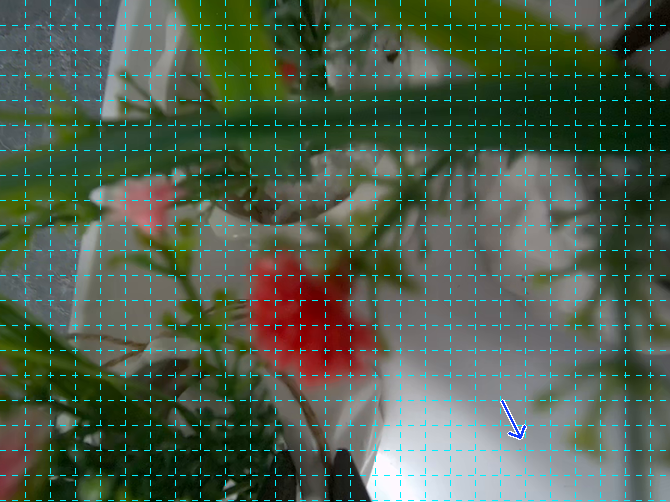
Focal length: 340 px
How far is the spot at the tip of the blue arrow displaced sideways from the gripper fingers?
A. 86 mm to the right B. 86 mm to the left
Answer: A
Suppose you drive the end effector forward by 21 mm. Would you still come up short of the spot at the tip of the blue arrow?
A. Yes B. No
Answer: A
